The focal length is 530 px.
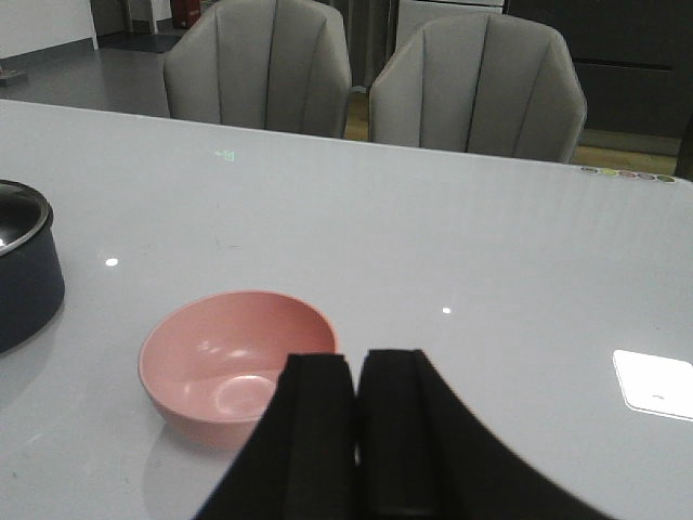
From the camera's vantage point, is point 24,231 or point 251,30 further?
point 251,30

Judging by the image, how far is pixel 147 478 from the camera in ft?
1.144

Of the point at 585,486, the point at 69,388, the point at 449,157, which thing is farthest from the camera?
the point at 449,157

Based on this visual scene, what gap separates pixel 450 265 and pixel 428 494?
527 millimetres

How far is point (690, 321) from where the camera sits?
20.65 inches

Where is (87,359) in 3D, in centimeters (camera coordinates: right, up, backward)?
(-20.9, -9.1, -43.9)

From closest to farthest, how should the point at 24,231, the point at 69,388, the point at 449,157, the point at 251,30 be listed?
the point at 69,388 < the point at 24,231 < the point at 449,157 < the point at 251,30

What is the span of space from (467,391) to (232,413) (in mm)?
184

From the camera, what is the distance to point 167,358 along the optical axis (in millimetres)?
383

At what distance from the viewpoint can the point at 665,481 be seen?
0.366 metres

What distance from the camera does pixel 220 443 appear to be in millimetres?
339

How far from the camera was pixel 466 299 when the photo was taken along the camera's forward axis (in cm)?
53.6

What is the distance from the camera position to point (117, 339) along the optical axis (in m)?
0.461

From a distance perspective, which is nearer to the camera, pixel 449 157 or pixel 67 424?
pixel 67 424

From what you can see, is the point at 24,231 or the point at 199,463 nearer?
the point at 199,463

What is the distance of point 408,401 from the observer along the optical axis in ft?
0.306

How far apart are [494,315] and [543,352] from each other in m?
0.058

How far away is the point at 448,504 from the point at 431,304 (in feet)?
1.515

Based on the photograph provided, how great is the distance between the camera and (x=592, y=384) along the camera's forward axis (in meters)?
0.443

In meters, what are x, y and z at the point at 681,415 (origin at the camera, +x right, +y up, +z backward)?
(0.264, -0.131, -0.418)

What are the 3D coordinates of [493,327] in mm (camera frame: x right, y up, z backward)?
(141, -75, -501)

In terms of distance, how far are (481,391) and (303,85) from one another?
108.5cm

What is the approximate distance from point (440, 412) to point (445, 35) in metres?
1.289
